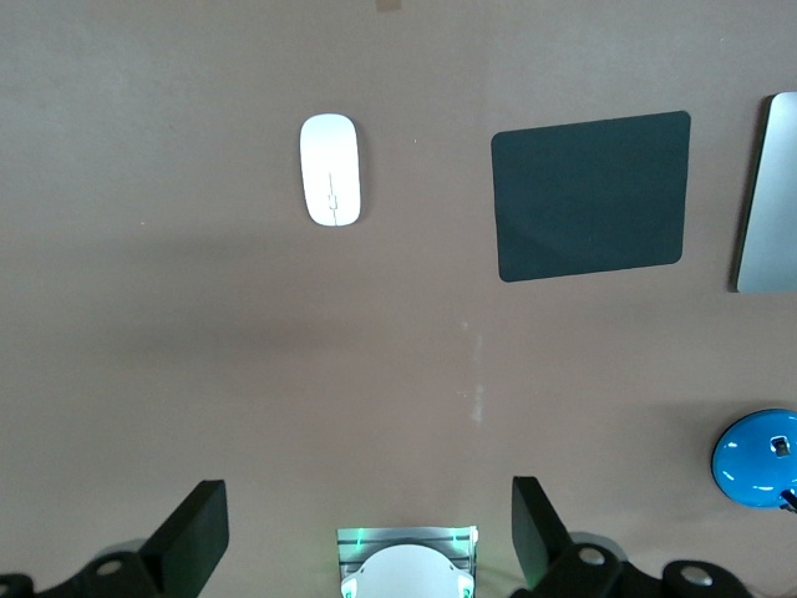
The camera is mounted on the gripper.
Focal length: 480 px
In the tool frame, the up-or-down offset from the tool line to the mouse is 20.0 centimetres up.
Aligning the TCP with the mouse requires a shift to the left.
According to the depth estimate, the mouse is 49.0 centimetres from the camera.
